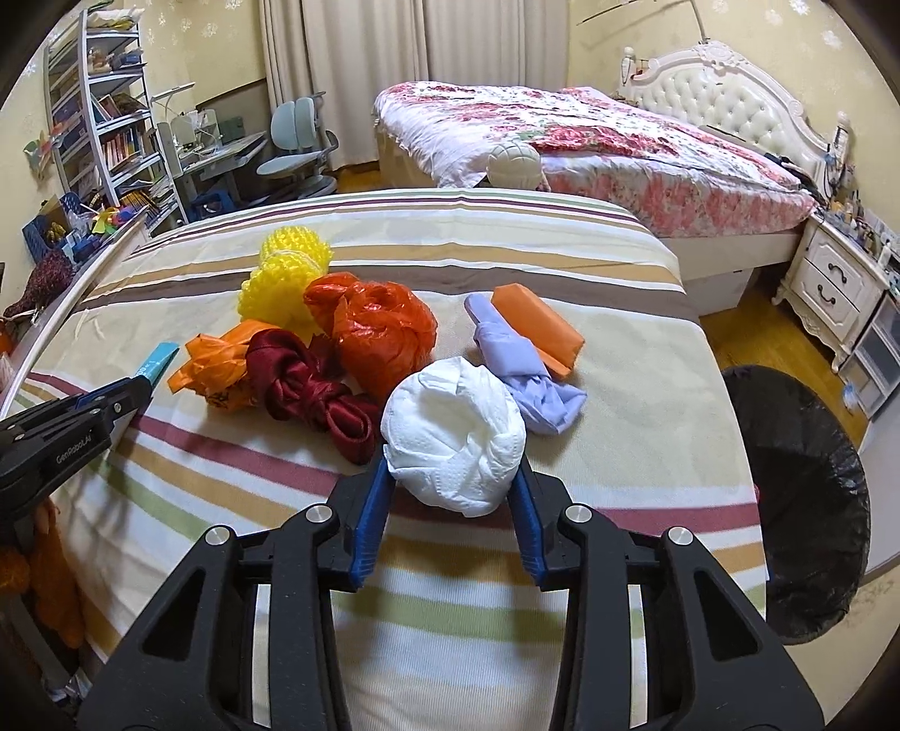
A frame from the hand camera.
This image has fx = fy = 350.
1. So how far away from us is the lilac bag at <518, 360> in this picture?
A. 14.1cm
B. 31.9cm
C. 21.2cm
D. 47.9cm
A.
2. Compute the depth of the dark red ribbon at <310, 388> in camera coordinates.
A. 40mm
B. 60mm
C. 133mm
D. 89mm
C.
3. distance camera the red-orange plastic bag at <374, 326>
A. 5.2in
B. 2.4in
A.
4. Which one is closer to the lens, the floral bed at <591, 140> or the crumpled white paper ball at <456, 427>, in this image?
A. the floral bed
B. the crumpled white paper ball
B.
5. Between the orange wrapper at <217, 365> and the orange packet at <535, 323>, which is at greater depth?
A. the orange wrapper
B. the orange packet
B.
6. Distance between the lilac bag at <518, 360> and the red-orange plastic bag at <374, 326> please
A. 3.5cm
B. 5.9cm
B.
